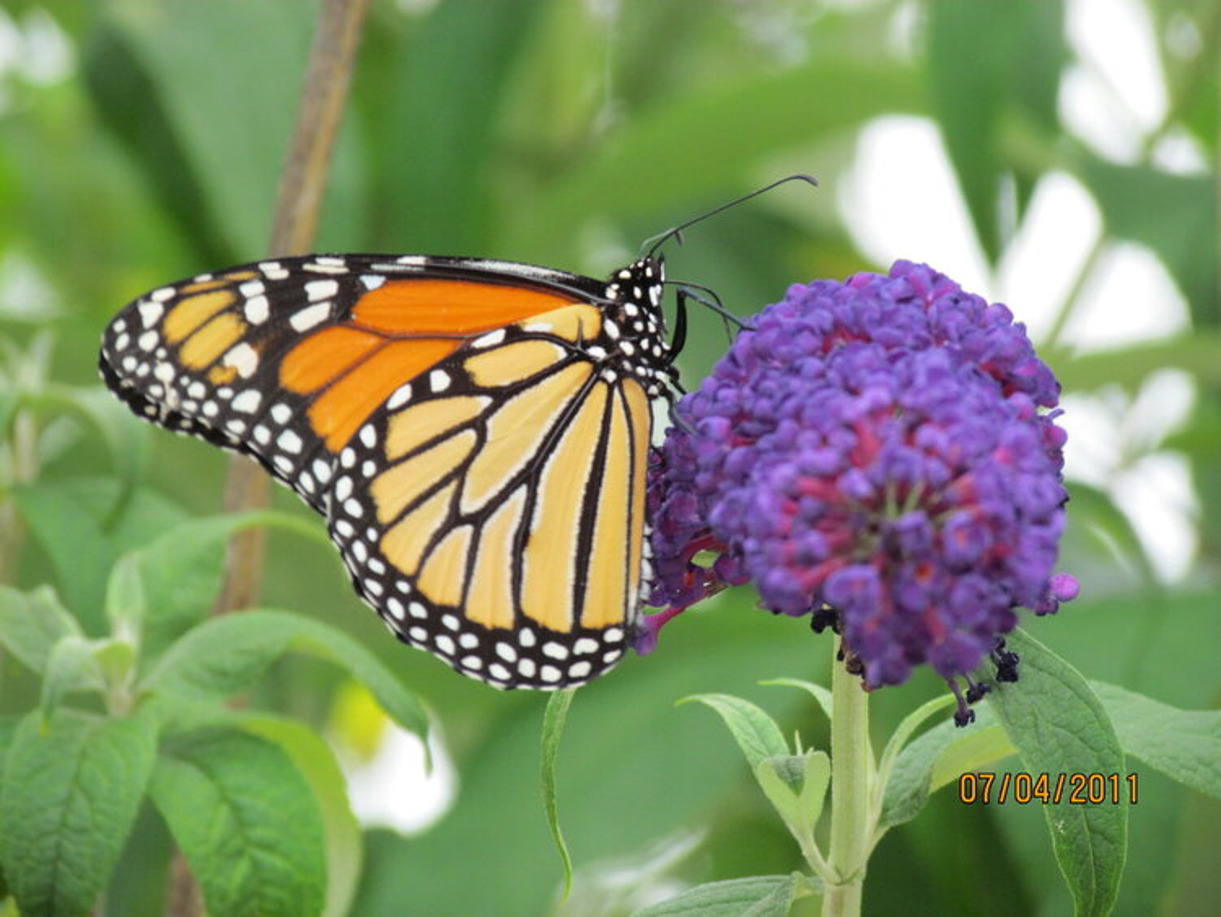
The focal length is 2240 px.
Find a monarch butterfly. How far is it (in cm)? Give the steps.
Location: (437, 435)
Opposite edges: (148, 293), (647, 538)
Size in pixels = √((647 − 148)² + (538 − 293)²) = 556 px
Physical size ≈ 5.5 cm
Distance = focal length × physical size ÷ size in pixels = 2240 × 5.5 ÷ 556 = 22.2 cm
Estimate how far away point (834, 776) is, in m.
0.18
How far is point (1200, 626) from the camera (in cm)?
24.9
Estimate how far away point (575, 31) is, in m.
0.34
